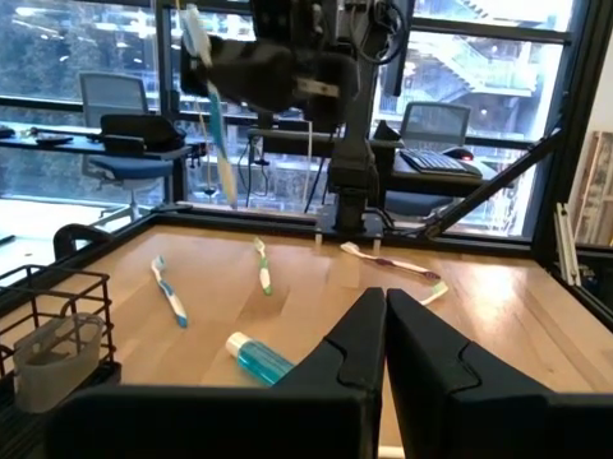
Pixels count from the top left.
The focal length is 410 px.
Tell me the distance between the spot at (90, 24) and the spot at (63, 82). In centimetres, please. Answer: That's roughly 50.8 centimetres.
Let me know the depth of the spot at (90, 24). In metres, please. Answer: 3.365 metres or so.
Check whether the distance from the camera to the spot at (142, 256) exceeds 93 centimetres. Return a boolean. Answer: False
